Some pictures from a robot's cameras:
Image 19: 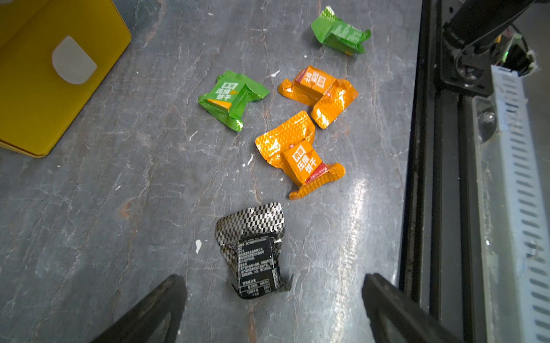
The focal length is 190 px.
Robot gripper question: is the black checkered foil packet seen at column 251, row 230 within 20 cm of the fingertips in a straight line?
yes
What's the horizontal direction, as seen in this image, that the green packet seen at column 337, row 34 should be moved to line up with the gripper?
left
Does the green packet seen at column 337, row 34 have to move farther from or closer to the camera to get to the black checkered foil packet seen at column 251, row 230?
closer
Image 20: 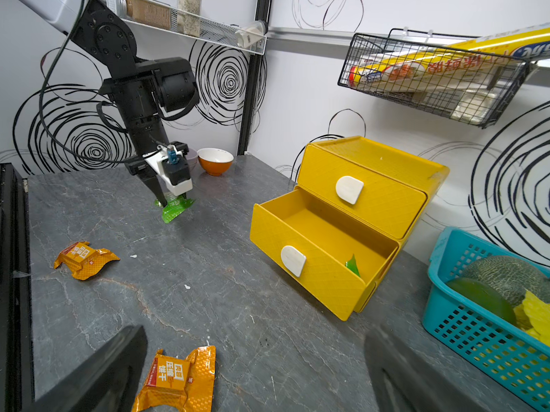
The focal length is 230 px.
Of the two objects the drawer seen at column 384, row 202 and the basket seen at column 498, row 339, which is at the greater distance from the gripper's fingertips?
the basket
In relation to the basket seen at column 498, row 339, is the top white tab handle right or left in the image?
left
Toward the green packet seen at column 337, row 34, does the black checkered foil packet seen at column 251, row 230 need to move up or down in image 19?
up
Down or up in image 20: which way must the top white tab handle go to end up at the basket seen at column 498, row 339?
down
